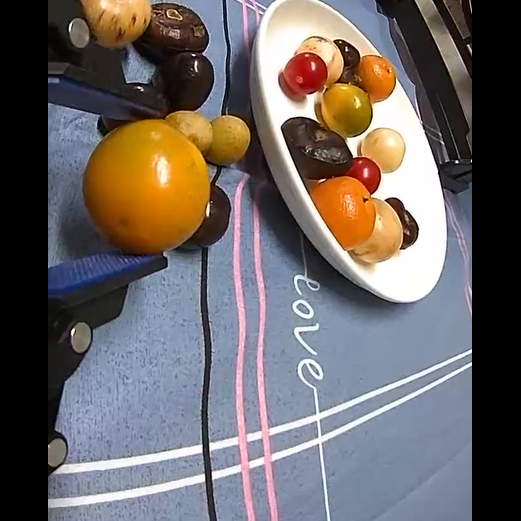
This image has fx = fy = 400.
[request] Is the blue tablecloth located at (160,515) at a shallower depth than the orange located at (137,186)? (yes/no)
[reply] No.
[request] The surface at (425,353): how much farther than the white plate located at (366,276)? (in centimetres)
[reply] 8.2 centimetres.
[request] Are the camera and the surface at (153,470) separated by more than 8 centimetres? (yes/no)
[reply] Yes.
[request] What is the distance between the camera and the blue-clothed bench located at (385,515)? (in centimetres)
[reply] 22.5 centimetres.
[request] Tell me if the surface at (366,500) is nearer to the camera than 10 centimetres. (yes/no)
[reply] No.
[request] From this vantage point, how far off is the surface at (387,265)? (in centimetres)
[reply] 29.2 centimetres.
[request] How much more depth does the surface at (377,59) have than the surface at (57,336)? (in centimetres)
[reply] 24.9 centimetres.
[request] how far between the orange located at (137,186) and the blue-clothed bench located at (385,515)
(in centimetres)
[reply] 26.4 centimetres.
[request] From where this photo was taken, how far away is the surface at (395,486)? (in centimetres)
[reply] 23.8 centimetres.
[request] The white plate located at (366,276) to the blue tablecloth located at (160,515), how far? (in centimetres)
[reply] 16.7 centimetres.
